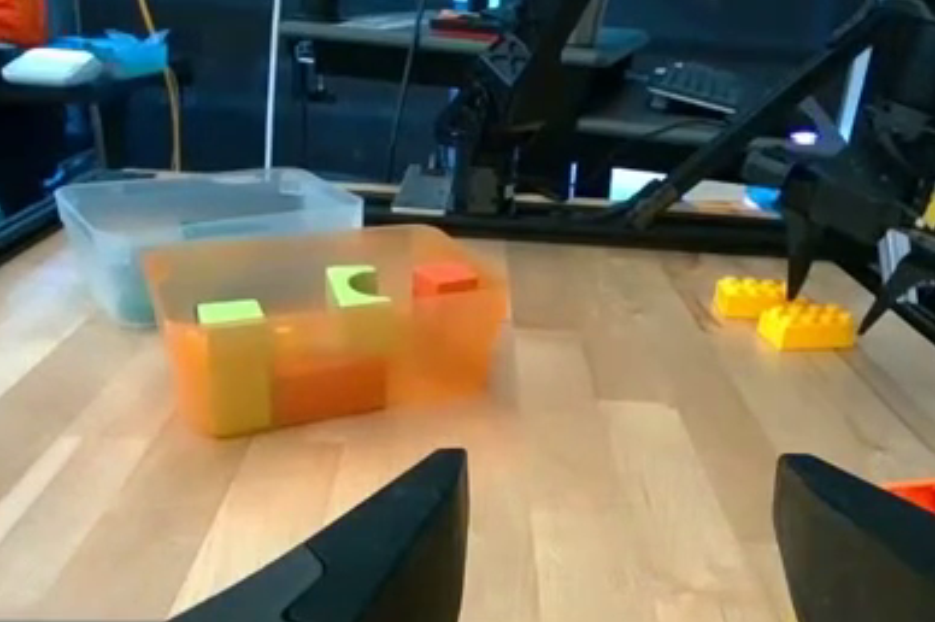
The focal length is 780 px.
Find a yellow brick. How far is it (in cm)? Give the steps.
Position in the image: (743, 295)
Opposite edges: (714, 297), (784, 297)
Apparent size = 784 - 714 = 70 px
Actual size ≈ 5.3 cm
Distance from the camera = focal length · actual size / apparent size = 780 · 5.3 / 70 = 59.1 cm
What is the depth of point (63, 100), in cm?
181.5
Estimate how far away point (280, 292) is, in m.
0.48
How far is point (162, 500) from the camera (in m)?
0.35
